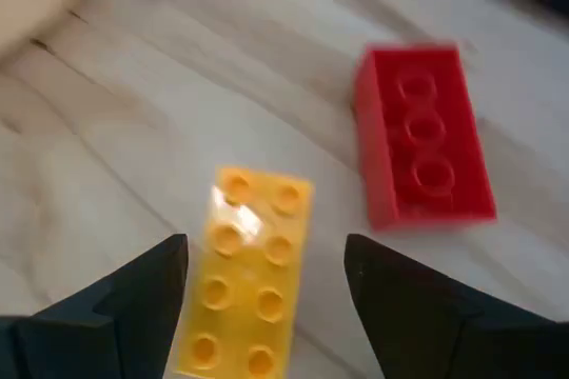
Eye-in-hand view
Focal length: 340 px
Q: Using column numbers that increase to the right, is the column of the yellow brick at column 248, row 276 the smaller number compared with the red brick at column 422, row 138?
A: yes
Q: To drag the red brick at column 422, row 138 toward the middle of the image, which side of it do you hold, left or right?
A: left
